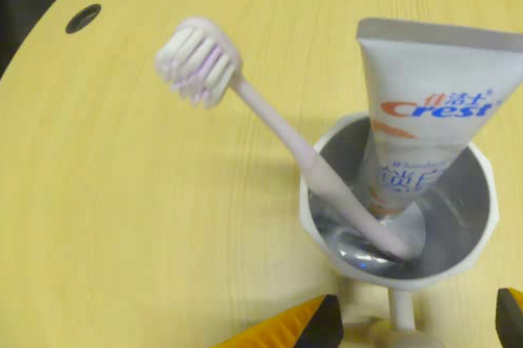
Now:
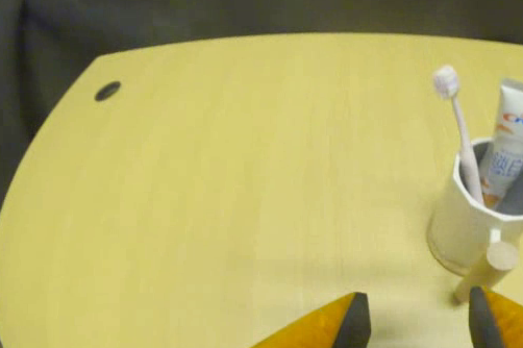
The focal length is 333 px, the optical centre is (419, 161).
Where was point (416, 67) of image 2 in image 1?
[505, 9]
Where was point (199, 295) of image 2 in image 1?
hidden
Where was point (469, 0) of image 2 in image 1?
out of view
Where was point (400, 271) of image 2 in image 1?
out of view
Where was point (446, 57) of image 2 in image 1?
out of view
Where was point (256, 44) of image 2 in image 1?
out of view
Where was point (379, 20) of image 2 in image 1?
out of view
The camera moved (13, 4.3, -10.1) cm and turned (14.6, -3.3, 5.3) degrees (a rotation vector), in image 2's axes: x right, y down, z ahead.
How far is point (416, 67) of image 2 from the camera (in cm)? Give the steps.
Same point in image 1: (505, 9)
Lens distortion: too large to triangulate
Depth by eye ≈ 54.2 cm
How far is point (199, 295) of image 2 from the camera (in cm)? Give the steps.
Same point in image 1: hidden, so can't triangulate
Depth by eye ≈ 24.1 cm
